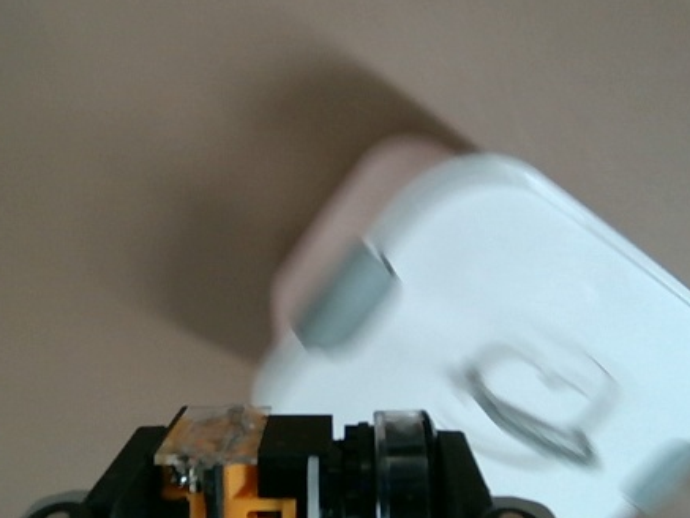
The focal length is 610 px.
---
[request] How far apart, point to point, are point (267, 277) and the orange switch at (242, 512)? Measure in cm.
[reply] 36.9
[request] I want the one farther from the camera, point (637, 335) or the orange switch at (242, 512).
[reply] point (637, 335)
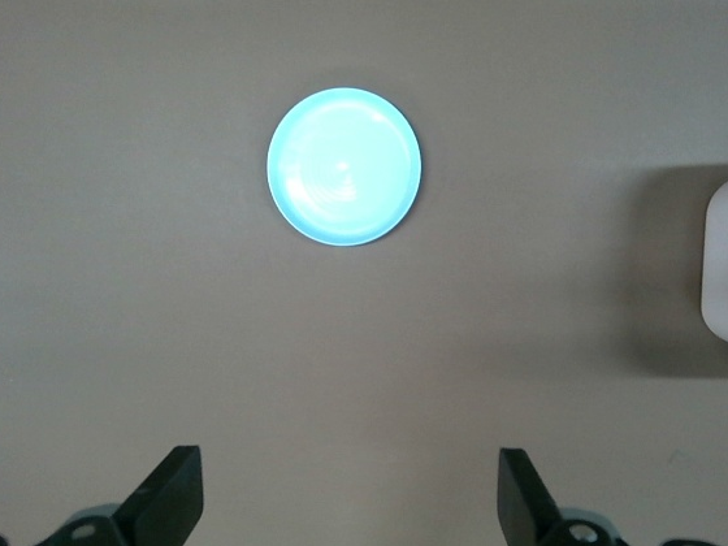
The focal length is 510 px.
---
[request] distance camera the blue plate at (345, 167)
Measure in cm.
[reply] 61.8
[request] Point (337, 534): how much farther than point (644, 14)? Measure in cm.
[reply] 9.5
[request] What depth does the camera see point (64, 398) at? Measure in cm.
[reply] 68.9
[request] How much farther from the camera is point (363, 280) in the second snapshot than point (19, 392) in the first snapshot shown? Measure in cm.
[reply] 13.5
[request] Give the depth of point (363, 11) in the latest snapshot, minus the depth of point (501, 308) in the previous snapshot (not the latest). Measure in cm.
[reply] 23.5
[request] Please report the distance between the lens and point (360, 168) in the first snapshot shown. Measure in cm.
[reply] 47.0
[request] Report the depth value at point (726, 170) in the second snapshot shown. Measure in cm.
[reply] 57.8
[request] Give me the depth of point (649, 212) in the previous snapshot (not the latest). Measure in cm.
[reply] 55.3
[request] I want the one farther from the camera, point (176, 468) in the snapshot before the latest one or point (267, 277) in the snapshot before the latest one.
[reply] point (267, 277) in the snapshot before the latest one
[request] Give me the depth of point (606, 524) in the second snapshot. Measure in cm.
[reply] 62.9
